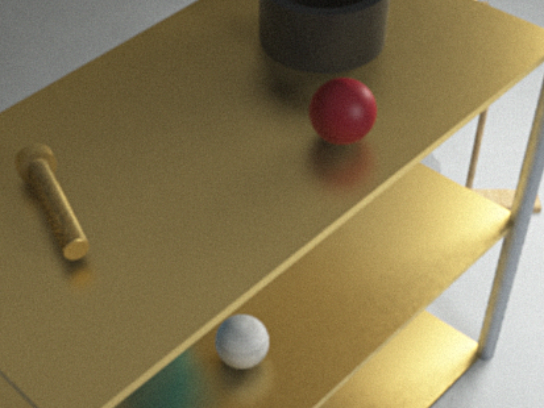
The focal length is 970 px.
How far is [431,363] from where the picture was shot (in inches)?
37.71

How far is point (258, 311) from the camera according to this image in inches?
30.15

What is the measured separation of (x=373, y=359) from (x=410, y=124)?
14.74 inches

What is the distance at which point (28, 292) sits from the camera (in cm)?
53.7

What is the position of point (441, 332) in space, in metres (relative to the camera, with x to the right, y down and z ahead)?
(0.168, 0.128, 0.986)

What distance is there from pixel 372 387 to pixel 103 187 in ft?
1.42

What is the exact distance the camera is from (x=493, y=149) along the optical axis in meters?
1.20

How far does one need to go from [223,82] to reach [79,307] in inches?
8.63

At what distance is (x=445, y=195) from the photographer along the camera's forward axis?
863mm

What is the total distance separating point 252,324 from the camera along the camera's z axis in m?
0.71

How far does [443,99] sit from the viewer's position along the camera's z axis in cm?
66.6

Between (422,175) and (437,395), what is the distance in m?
0.21

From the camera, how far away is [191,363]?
2.388 ft

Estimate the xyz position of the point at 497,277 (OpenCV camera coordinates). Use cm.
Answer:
(20.1, 6.6, 89.2)
